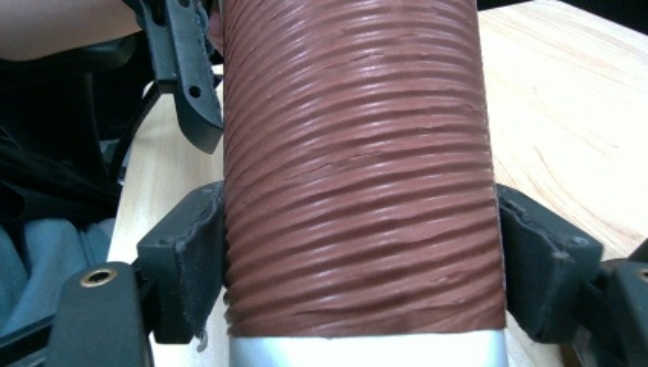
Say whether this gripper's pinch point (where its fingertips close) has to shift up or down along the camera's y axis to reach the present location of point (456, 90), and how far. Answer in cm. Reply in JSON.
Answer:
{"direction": "up", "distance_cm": 2.5}

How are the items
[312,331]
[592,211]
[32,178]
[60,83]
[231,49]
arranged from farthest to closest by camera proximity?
[60,83] > [32,178] > [592,211] > [231,49] > [312,331]

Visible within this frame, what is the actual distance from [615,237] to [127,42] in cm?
41.1

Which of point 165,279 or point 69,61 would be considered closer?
point 165,279

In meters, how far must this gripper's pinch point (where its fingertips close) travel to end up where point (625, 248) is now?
0.211

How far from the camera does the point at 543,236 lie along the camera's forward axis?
67 millimetres

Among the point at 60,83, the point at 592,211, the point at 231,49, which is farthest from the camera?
the point at 60,83

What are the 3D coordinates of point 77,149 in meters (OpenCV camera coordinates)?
(-0.262, -0.036, 0.351)

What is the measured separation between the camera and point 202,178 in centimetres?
29.1

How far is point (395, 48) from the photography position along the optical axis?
0.063m

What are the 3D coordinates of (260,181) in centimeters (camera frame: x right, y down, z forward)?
(-1.2, 0.0, 6.6)

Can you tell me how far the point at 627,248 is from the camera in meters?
0.210

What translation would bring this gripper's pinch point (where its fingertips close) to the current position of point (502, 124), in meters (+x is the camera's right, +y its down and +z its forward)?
(0.156, -0.060, 0.192)

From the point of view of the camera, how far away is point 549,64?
1.204 feet

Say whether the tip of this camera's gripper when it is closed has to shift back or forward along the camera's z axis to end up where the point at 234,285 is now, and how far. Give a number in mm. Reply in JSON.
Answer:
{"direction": "back", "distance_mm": 40}

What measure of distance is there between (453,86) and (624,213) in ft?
0.809

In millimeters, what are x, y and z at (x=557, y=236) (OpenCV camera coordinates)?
(46, 10, 65)

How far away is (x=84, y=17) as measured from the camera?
0.258 m

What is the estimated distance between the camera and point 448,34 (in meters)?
0.068

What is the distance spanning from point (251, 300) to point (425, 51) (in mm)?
60

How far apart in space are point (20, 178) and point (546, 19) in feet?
2.027

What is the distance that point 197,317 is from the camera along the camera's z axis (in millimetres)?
72

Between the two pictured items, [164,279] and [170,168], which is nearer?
[164,279]

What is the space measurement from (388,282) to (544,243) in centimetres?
3.5

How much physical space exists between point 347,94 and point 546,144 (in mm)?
289

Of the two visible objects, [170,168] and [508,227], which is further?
[170,168]

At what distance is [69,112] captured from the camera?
0.332 metres
